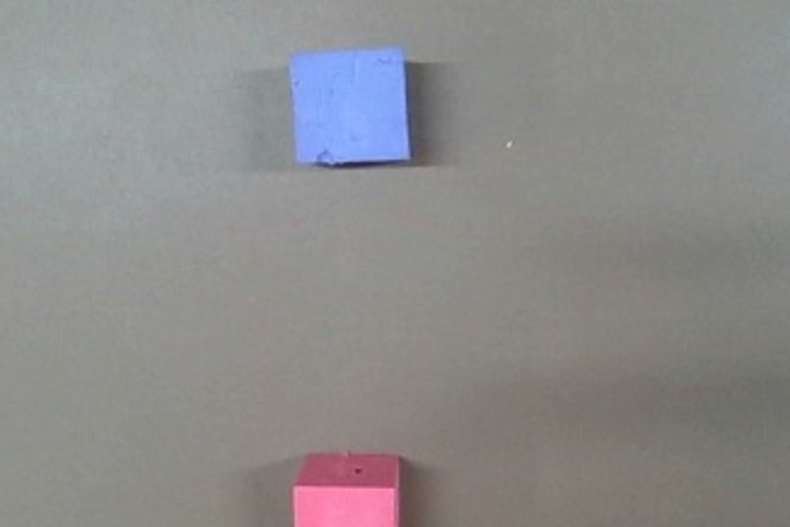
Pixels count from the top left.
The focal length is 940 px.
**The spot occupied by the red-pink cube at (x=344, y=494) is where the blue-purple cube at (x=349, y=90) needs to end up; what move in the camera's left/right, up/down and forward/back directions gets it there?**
left by 0.6 cm, down by 22.5 cm and forward by 4.4 cm

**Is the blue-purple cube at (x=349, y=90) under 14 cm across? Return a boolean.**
true

